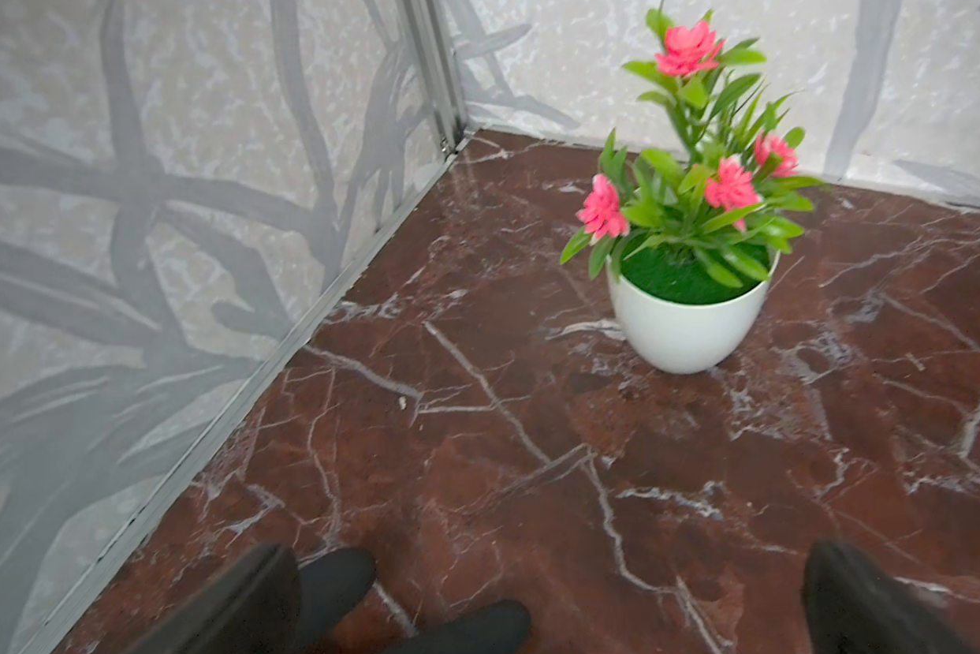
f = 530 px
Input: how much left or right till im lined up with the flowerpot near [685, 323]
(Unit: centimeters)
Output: right: 7.2
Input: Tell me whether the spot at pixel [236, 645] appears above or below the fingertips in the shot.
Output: below
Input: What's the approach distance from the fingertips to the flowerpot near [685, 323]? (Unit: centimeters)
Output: 17.3
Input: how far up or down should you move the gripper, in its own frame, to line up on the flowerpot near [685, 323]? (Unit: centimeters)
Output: down: 6.1
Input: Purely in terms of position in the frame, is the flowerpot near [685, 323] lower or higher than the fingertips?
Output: higher
